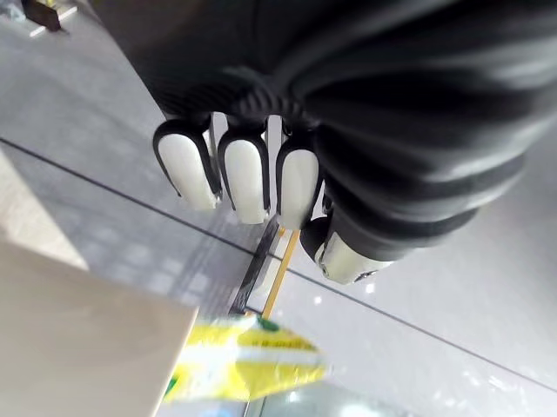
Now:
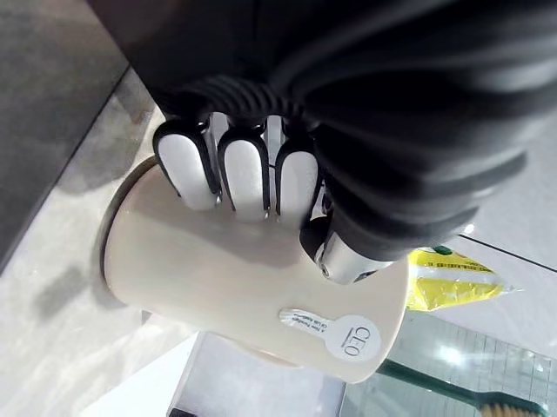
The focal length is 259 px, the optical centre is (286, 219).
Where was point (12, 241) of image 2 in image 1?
out of view
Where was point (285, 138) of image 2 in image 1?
on the gripper
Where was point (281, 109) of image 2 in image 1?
on the gripper
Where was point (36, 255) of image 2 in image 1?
out of view
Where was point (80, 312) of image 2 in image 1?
out of view
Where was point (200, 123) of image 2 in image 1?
on the gripper
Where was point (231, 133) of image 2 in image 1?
on the gripper
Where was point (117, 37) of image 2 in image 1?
on the gripper
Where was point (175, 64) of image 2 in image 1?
on the gripper
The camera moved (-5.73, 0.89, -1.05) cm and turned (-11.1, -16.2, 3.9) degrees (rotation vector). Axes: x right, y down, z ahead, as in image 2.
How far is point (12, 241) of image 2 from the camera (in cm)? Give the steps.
Match in image 1: out of view, so can't triangulate
Depth ≈ 9.0 cm
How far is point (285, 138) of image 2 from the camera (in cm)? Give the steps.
Match in image 1: it moves with the camera, so can't triangulate
Depth ≈ 9.1 cm
